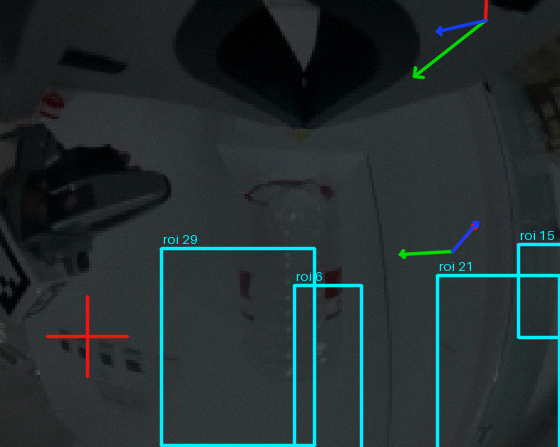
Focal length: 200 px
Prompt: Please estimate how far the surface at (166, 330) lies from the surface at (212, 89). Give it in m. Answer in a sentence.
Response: My estimate is 0.767 m.

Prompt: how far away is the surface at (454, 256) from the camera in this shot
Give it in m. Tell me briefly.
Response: Maybe 0.538 m.

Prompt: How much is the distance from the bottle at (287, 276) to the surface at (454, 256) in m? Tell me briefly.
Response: Estimated: 0.609 m.

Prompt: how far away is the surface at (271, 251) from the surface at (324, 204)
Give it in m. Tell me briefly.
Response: 0.153 m or so.

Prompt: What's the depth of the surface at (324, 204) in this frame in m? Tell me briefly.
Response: Maybe 0.430 m.

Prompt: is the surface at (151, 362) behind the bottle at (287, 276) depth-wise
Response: Yes.

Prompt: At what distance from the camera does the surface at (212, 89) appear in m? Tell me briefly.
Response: Approximately 0.066 m.

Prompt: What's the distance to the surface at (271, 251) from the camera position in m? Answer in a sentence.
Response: The camera is 0.409 m from the surface at (271, 251).

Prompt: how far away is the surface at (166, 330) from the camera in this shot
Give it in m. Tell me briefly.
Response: Close to 0.603 m.

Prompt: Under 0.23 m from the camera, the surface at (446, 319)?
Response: No.

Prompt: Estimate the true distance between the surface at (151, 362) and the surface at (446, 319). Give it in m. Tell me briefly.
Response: Straight line: 1.085 m.

